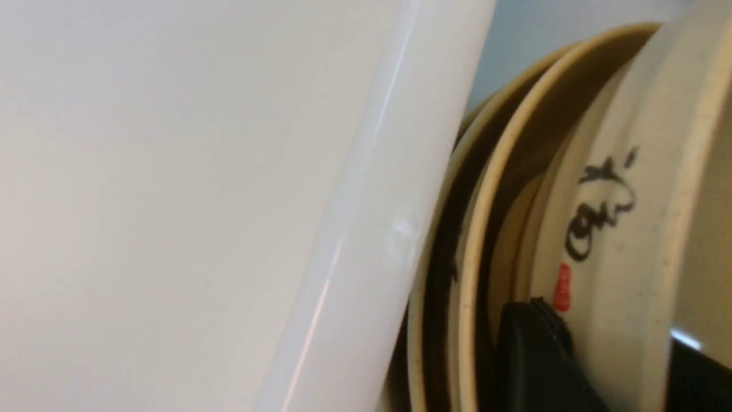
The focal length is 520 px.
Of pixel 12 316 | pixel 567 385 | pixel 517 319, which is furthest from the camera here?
pixel 12 316

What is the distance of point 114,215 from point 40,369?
0.067 metres

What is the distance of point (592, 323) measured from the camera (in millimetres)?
98

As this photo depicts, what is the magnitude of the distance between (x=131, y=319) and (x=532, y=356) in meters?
0.180

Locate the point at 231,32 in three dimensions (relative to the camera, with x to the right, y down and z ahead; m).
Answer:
(-0.066, -0.087, 0.249)

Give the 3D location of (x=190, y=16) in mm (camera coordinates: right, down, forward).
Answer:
(-84, -92, 245)

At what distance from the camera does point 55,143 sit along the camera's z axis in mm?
220

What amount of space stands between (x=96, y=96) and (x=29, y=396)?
0.127m

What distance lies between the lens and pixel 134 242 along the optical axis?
8.79 inches

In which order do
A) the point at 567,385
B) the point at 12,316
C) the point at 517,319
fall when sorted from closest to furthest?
1. the point at 567,385
2. the point at 517,319
3. the point at 12,316

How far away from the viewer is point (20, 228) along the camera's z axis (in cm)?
21.2

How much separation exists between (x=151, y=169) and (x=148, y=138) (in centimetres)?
1.4

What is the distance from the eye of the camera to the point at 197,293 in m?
0.227

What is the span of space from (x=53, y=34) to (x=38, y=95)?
29mm

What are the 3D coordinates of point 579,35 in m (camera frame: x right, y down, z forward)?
(0.131, -0.110, 0.323)

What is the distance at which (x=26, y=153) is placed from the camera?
216mm

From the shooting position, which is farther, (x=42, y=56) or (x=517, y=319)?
(x=42, y=56)

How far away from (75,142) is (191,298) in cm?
8.3

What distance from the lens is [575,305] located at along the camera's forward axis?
0.335ft

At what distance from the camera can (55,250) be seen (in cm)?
21.4

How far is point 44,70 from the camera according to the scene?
0.223 m

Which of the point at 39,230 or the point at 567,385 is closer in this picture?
the point at 567,385
